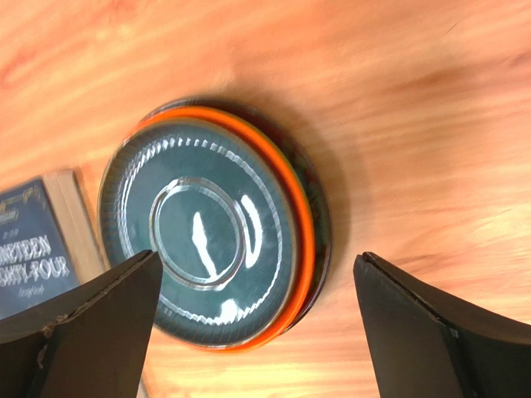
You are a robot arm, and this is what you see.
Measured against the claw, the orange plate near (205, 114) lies left.
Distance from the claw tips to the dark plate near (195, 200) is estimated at eighty-one millimetres.
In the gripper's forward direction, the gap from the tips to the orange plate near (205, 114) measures ninety-five millimetres.
